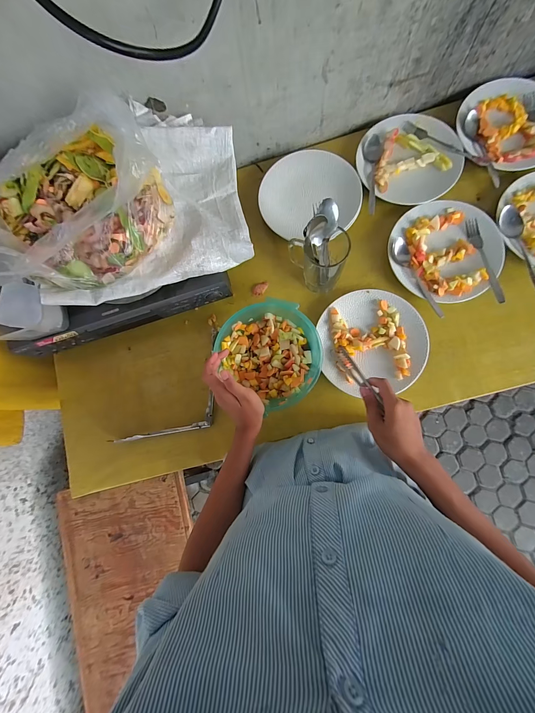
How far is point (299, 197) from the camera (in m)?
0.57
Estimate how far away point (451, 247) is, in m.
0.52
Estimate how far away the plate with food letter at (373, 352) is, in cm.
53.8
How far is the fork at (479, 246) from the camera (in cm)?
53.1
